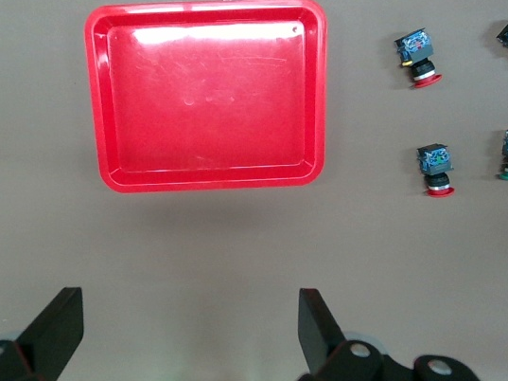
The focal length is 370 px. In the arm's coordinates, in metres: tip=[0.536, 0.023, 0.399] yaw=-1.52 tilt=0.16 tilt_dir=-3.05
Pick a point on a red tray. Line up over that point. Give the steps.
Red tray: at (208, 89)
Where the gripper would land: (206, 133)
Offset right in the picture: about 0.004 m
Offset up in the picture: about 0.065 m
Picture right, in the arm's axes = (cos(yaw), sin(yaw)) = (cos(-1.52), sin(-1.52)) = (0.051, -0.999)
Picture up, in the arm's axes = (-sin(yaw), cos(yaw)) = (0.999, 0.051)
Move = offset right * picture right + offset up * picture up = 0.004 * (0.051, -0.999) + 0.065 * (0.999, 0.051) = (0.065, -0.001) m
Goal = tip + move = (0.536, 0.023) + (0.065, -0.001) = (0.601, 0.022) m
Length of the move = sqrt(0.065^2 + (-0.001)^2) = 0.065 m
Already lined up (within 0.02 m)? 0.065 >= 0.02, so no
